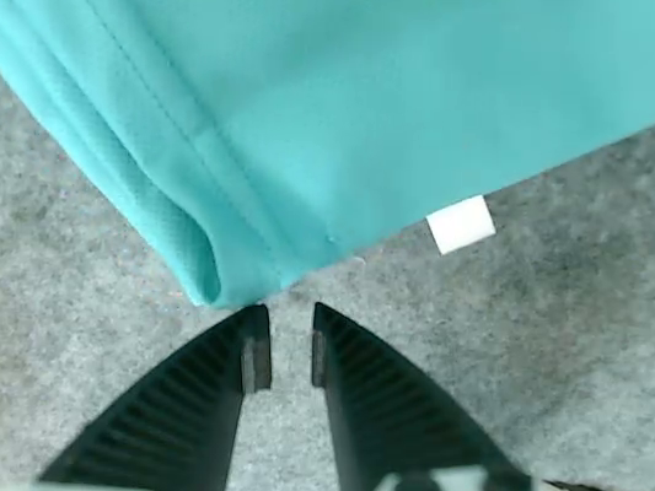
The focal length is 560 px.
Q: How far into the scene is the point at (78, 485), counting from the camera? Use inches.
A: 3.0 inches
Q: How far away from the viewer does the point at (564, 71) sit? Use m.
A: 0.124 metres
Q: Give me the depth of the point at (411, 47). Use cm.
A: 11.8 centimetres
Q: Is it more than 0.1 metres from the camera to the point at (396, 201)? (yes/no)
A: Yes
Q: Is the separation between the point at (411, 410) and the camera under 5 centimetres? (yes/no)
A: No
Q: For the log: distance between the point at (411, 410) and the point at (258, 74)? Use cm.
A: 7.3 centimetres
